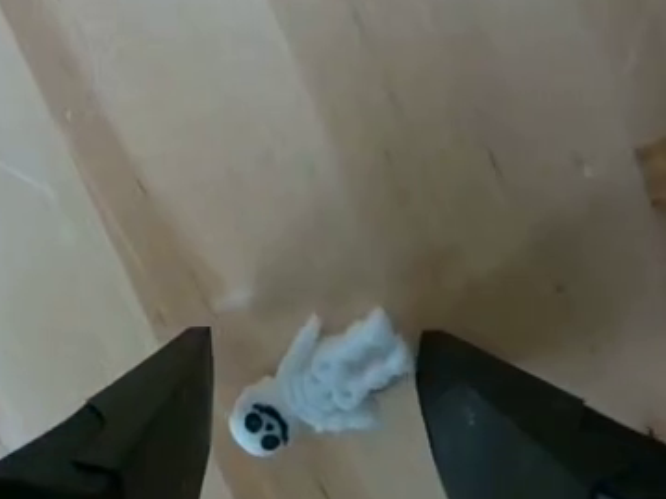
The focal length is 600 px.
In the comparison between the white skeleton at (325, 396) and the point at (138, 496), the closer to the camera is the point at (138, 496).
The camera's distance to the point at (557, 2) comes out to 96 mm.
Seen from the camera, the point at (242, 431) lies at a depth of 118 mm.
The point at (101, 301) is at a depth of 116 mm.
